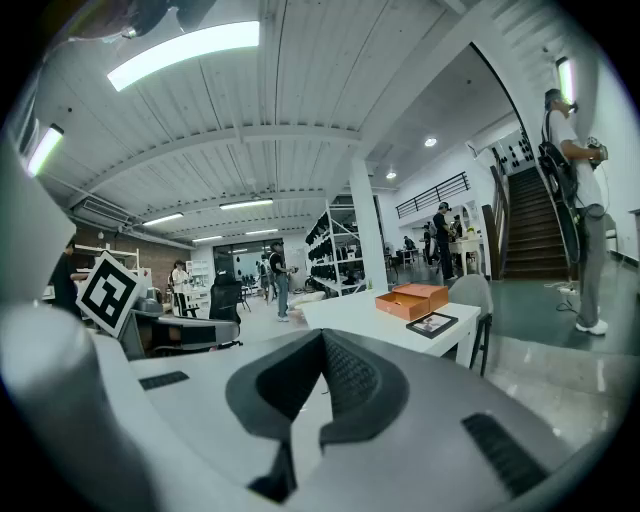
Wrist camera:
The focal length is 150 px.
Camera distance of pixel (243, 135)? 1503 millimeters.
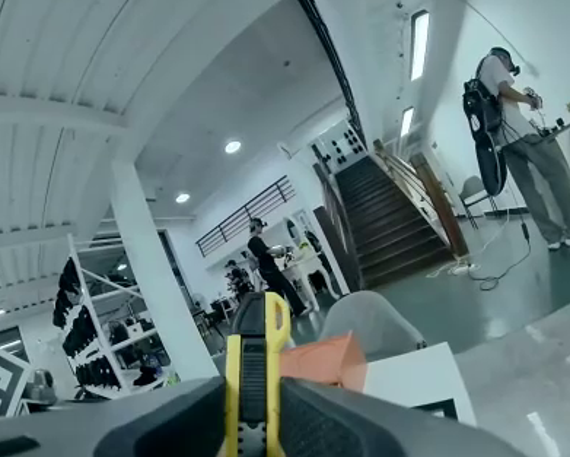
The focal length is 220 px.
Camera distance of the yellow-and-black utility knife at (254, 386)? 88 millimeters.
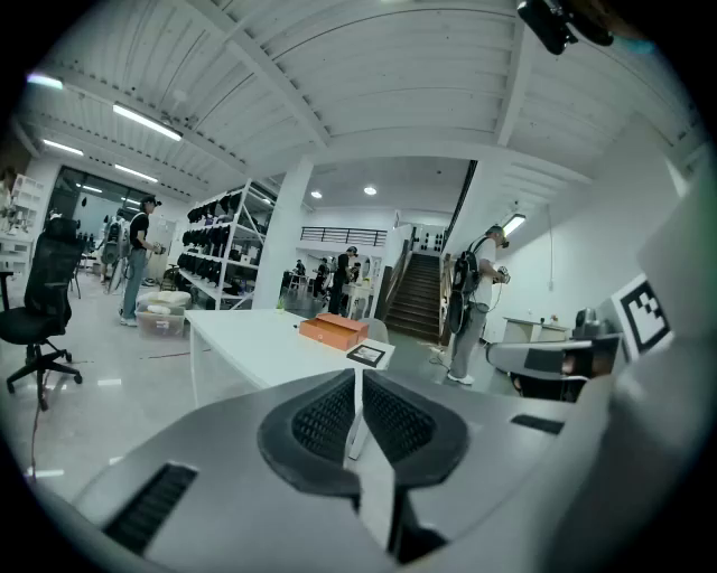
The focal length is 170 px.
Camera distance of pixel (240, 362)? 379 millimeters.
